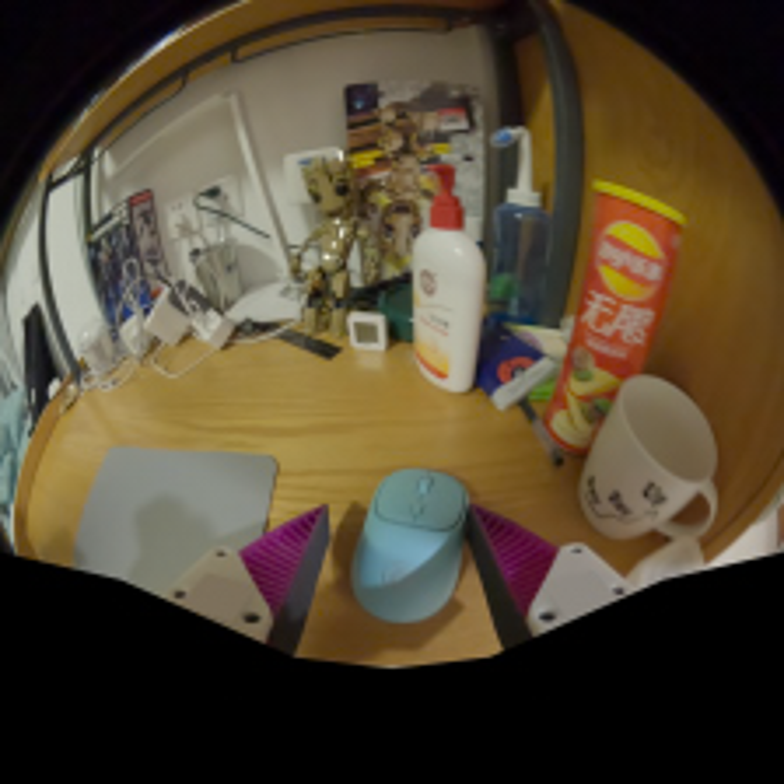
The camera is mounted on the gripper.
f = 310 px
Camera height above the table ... 20 centimeters
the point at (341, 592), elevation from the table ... 0 centimeters
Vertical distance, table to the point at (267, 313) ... 2 centimeters
